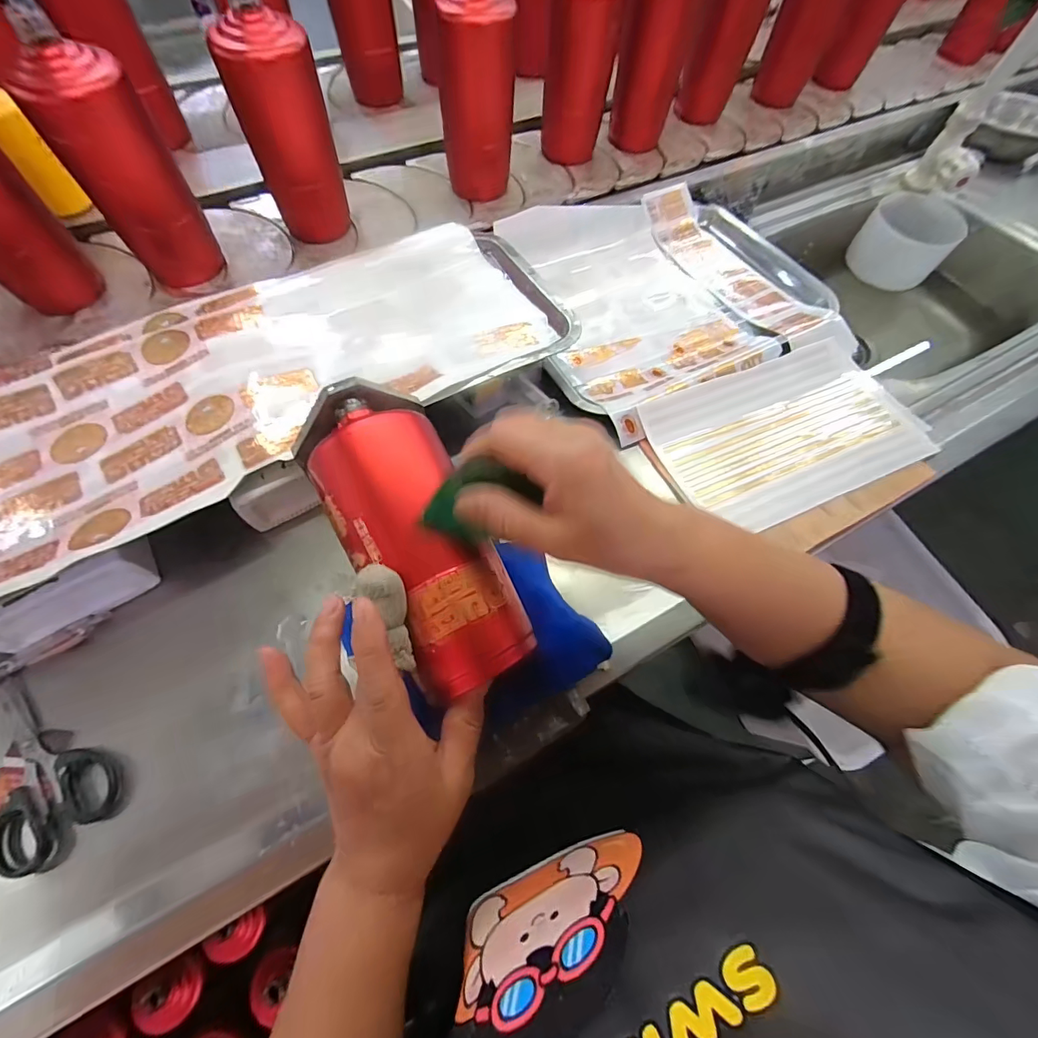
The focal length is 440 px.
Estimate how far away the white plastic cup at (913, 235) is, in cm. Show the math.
Opposite edges: (944, 196), (861, 282)
Physical size ≈ 18.7 cm
Size in pixels = sqrt((944 - 861)^2 + (282 - 196)^2) = 120 px
Distance from the camera = focal length * physical size / size in pixels = 440 * 18.7 / 120 = 68.6 cm
